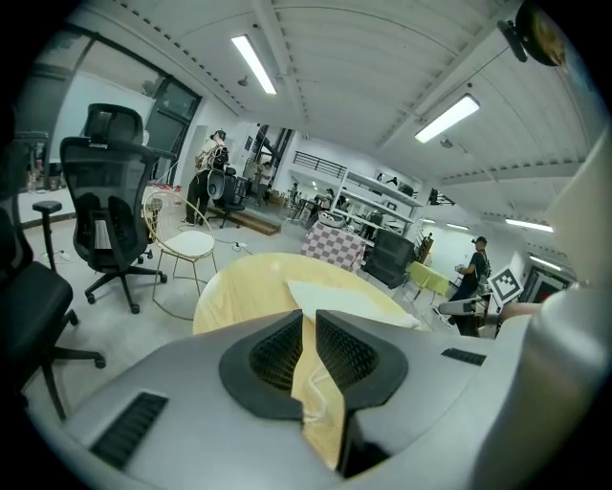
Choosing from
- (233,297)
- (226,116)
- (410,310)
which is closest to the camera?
(233,297)

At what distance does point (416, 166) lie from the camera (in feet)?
9.758

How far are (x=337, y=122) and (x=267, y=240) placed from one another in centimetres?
305.6

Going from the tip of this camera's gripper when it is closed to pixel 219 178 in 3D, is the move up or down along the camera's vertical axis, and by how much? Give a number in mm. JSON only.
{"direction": "up", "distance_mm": 1053}

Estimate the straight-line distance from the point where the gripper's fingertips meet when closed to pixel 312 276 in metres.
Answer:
0.367

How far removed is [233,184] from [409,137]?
3718 millimetres

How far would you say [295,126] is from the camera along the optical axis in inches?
122.88

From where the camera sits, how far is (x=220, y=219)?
110.44 inches

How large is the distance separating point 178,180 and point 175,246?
302.3cm

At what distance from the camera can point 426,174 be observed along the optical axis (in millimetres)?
2943

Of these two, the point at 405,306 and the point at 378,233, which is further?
the point at 405,306

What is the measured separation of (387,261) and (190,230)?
2.830m

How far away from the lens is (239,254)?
1.890 meters

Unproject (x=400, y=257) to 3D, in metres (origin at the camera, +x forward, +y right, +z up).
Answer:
(1.498, 1.083, -0.199)

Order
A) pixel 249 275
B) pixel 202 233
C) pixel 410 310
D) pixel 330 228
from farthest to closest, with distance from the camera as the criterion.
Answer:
1. pixel 410 310
2. pixel 330 228
3. pixel 202 233
4. pixel 249 275

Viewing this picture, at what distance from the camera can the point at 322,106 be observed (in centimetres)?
229.2

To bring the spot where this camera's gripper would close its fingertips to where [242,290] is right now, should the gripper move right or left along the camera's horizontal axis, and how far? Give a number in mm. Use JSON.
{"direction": "left", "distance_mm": 149}

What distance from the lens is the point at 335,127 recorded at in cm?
296.8

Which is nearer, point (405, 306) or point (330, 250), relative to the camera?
point (330, 250)

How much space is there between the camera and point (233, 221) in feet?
9.801

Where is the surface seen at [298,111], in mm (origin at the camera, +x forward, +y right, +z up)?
(2440, -166, 2731)

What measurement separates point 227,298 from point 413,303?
10.891ft

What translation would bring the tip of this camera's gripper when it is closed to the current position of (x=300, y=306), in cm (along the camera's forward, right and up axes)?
(19.6, -2.1, -9.5)

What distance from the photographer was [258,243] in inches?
96.69

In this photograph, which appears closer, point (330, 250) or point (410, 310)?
point (330, 250)

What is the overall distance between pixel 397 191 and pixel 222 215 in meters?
3.749

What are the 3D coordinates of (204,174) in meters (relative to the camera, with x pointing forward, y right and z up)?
(1.832, -1.575, 1.018)
